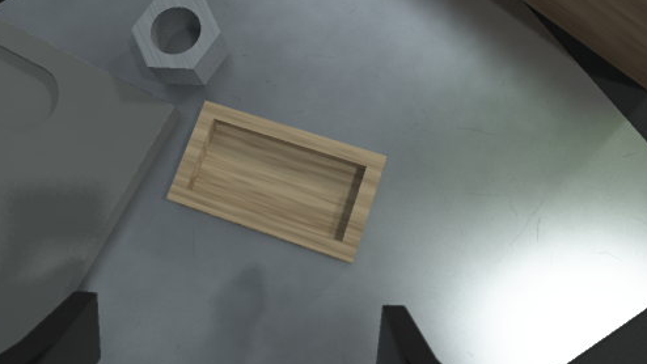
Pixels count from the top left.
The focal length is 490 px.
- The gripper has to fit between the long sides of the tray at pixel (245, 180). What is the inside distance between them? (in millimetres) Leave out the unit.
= 35
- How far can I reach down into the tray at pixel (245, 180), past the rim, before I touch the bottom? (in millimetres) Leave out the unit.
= 8
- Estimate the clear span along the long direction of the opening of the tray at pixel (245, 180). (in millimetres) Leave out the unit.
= 75
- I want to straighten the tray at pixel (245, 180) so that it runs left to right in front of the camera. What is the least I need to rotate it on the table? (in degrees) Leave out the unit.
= 19
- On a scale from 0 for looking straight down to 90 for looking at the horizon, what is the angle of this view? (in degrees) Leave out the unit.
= 12
